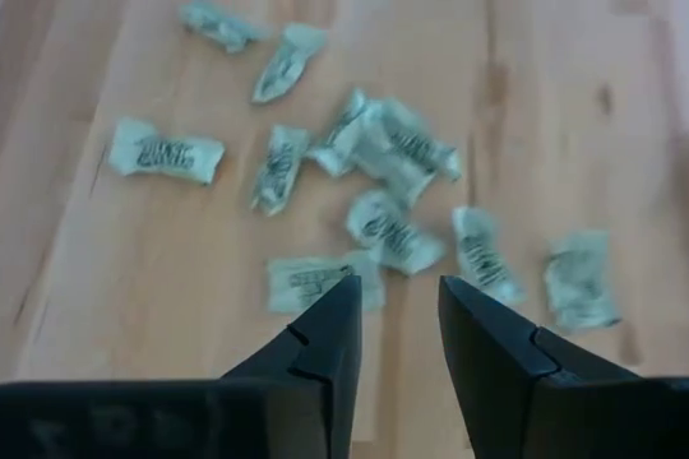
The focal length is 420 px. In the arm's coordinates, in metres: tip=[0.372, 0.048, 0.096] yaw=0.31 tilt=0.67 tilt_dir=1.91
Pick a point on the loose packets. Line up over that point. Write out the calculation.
Loose packets: pixel (385, 191)
Going straight down, the gripper lands at: (396, 330)
Gap right in the image ~ -0.005 m
Gap up in the image ~ 0.073 m
Image right, in the arm's axes = (cos(yaw), sin(yaw)) = (cos(0.31), sin(0.31)) = (0.952, 0.305)
Image up, in the arm's axes = (-sin(yaw), cos(yaw)) = (-0.305, 0.952)
Move = gap right * image right + gap up * image up = -0.005 * (0.952, 0.305) + 0.073 * (-0.305, 0.952) = (-0.027, 0.068) m
Goal = tip + move = (0.372, 0.048) + (-0.027, 0.068) = (0.345, 0.116) m
Length of the move = sqrt((-0.027)**2 + 0.068**2) = 0.073 m
Lined up already (within 0.02 m)? 0.073 >= 0.02, so no
